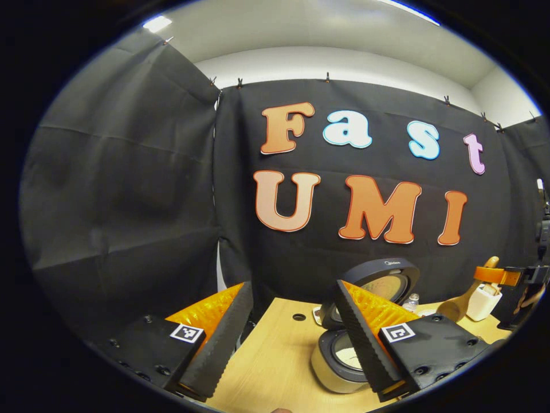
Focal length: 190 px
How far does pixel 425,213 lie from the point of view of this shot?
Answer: 0.631 meters
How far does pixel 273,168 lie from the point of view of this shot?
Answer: 0.859 meters
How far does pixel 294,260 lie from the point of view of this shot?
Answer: 0.846 meters
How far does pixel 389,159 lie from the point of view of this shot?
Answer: 0.687 meters
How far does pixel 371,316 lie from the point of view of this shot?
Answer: 0.083 meters
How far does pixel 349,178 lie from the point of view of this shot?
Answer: 0.739 meters
